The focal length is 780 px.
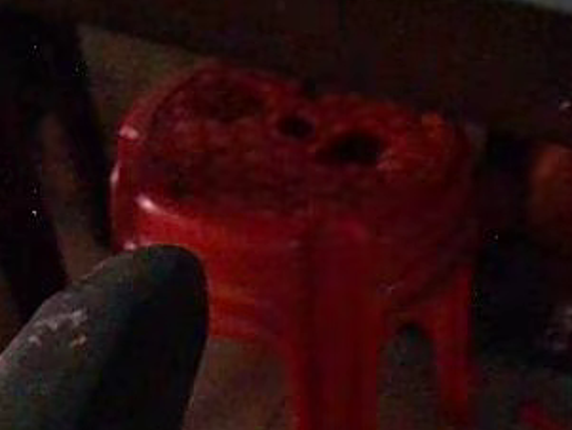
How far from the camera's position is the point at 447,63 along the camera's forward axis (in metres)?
0.31

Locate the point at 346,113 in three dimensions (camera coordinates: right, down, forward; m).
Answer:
(0.049, -0.080, 0.612)

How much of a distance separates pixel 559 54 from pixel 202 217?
31.5cm

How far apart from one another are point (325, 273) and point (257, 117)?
14.7 cm

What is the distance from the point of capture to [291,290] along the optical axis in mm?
558

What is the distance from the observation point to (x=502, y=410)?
3.031ft

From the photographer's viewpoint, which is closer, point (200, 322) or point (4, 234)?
point (200, 322)

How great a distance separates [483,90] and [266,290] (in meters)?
0.28

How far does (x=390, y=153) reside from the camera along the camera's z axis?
1.912 ft

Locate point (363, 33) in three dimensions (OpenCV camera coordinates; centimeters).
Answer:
(3.3, -7.4, 31.8)

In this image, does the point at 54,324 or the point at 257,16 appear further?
the point at 257,16

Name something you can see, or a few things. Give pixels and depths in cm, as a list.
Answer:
- red plastic stool (310,195): 55.2 cm

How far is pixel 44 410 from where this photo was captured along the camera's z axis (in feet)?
0.22

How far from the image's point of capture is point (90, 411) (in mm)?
68

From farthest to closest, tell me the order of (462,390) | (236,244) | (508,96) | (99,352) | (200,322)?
(462,390) > (236,244) > (508,96) > (200,322) > (99,352)

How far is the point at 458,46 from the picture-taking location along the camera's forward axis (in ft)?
1.00

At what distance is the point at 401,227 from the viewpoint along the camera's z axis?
55.3cm

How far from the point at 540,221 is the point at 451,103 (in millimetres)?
537
